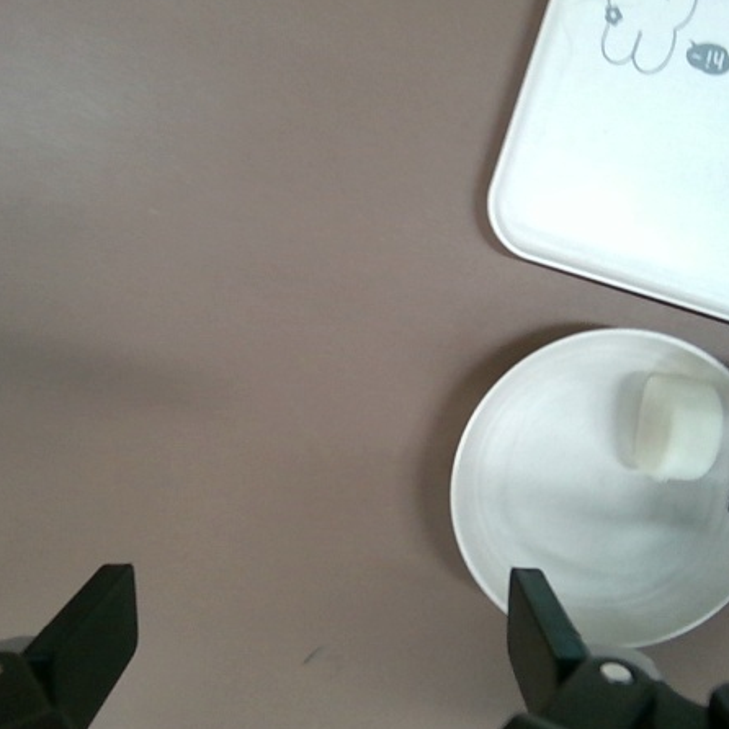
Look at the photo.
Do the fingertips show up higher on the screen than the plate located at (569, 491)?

No

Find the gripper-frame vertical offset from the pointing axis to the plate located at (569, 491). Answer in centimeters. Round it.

5 cm down

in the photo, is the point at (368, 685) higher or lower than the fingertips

Lower

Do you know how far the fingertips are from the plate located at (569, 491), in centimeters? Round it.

Around 30 cm

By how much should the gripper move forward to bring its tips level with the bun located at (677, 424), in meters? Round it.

Around 0.22 m

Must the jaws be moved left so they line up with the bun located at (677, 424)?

No

